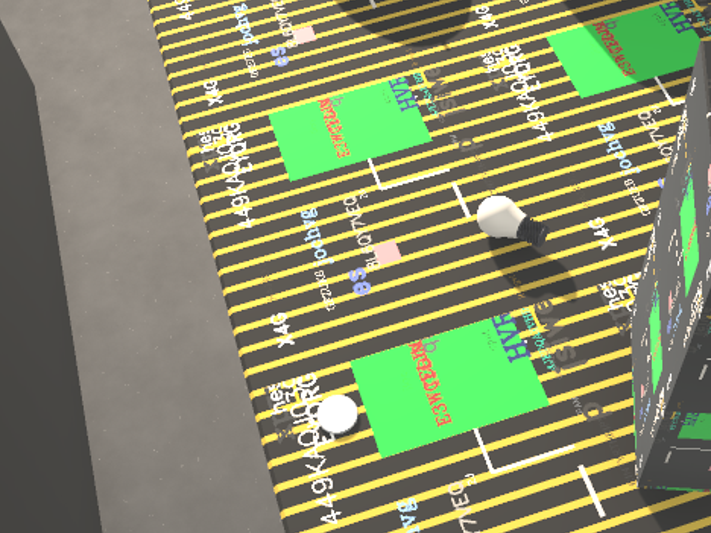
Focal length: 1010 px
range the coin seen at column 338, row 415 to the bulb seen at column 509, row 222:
12 centimetres
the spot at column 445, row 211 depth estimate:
51 centimetres
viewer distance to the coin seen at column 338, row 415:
45 centimetres
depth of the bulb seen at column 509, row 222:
48 centimetres
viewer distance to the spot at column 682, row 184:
34 centimetres
